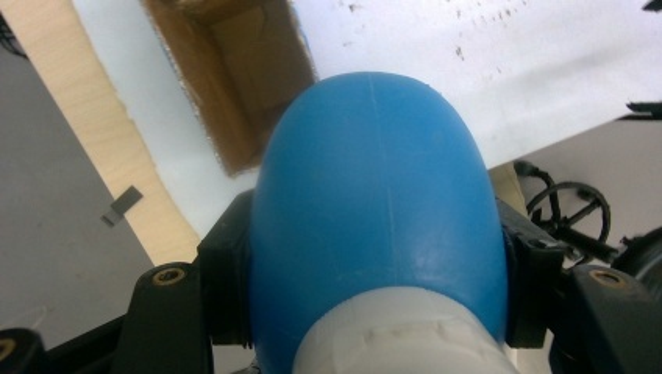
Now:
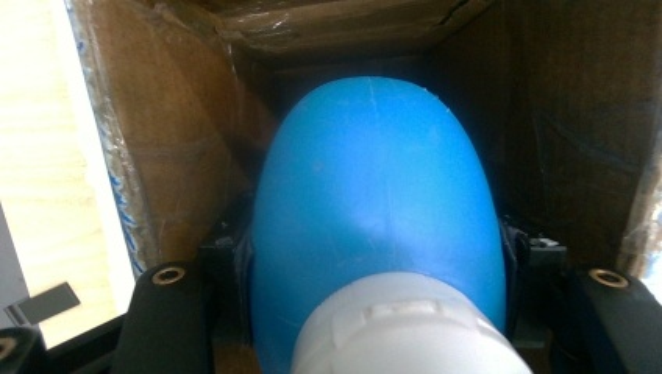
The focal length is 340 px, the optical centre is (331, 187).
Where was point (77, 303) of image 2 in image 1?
[141, 196]
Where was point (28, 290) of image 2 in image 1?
[111, 194]
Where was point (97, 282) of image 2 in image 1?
[149, 180]
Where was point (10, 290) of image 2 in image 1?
[103, 199]
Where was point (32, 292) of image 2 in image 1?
[114, 195]
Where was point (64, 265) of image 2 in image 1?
[128, 175]
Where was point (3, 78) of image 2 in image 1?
[67, 76]
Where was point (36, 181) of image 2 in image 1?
[100, 130]
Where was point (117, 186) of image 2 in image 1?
[163, 47]
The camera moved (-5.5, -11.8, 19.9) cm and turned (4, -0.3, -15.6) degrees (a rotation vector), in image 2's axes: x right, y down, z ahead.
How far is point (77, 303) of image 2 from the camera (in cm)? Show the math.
Match in image 1: (141, 196)
Lens distortion: small
Corrected for the turn = (141, 196) rotated by (-4, 0.3, 15.6) degrees = (145, 168)
Shift in y = 168 - 303 = -135 px
Pixels from centre = 168 - 187 = -19 px
Depth = (focal length × move down - pixels from centre × move ahead) / shift = (340 × (-11.8) - (-19) × 19.9) / (-135) = (-4012 - (-378.1)) / (-135) = -3633.9 / (-135) = 26.9 cm
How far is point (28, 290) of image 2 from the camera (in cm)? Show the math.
Match in image 1: (111, 194)
Lens distortion: small
Corrected for the turn = (111, 194) rotated by (-4, 0.3, 15.6) degrees = (117, 158)
Shift in y = 158 - 290 = -132 px
Pixels from centre = 158 - 187 = -29 px
Depth = (focal length × move down - pixels from centre × move ahead) / shift = (340 × (-11.8) - (-29) × 19.9) / (-132) = (-4012 - (-577.1)) / (-132) = -3434.9 / (-132) = 26.0 cm
